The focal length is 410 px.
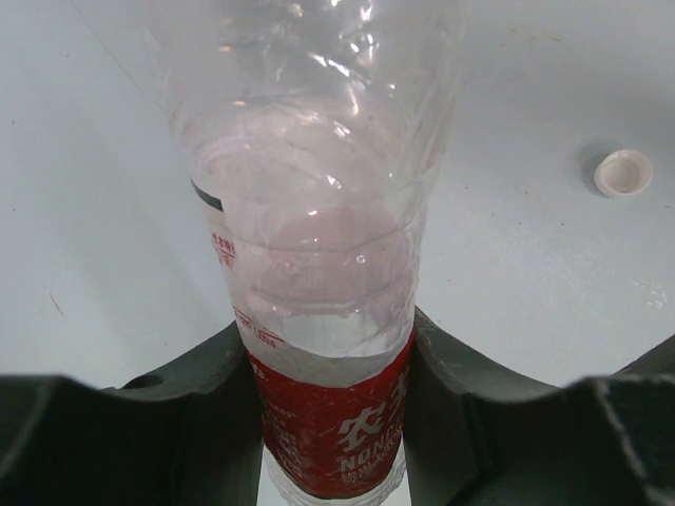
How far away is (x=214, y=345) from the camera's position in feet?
0.322

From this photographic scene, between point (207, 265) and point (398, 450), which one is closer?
point (398, 450)

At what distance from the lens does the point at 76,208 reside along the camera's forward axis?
39.1 centimetres

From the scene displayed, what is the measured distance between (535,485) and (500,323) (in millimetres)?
266

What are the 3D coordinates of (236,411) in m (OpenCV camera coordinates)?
(-0.022, 0.032, 0.085)

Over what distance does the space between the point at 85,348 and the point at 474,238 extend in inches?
13.95

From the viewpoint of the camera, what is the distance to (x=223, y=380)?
3.02 inches

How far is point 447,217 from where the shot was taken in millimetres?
310

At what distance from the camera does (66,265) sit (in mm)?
388

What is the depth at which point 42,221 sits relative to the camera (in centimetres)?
39.9

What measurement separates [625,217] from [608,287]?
0.050 meters

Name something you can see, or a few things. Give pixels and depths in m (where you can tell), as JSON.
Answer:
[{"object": "white cap", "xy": [622, 171], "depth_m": 0.281}, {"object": "red-labelled bottle", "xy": [316, 158]}]

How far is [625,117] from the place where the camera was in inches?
11.29

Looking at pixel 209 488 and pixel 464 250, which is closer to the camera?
pixel 209 488

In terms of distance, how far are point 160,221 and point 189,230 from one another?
0.031 m

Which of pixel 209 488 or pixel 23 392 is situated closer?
pixel 23 392

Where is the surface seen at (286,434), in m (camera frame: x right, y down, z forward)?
(-0.014, 0.044, 0.101)

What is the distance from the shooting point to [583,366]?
283 millimetres
